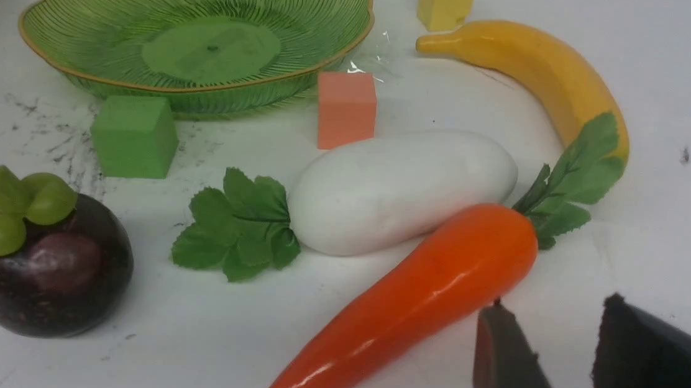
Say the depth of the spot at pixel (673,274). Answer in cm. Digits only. 29.0
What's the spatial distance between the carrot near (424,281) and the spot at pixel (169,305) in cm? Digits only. 11.9
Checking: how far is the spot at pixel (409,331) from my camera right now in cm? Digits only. 23.2
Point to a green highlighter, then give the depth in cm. No green highlighter in this image
